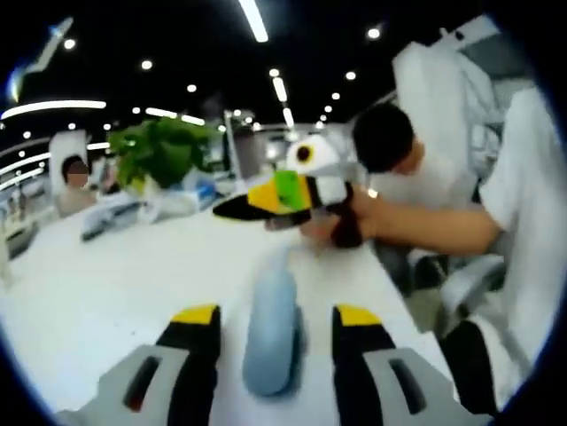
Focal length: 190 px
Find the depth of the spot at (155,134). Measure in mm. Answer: 357 mm
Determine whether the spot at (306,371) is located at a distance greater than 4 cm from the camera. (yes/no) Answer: yes
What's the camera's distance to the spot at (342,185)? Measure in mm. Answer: 175 mm
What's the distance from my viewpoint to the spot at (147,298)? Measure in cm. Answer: 13.8 cm
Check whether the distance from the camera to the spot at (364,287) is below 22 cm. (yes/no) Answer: yes
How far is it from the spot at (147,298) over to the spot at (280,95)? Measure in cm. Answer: 505.6 cm
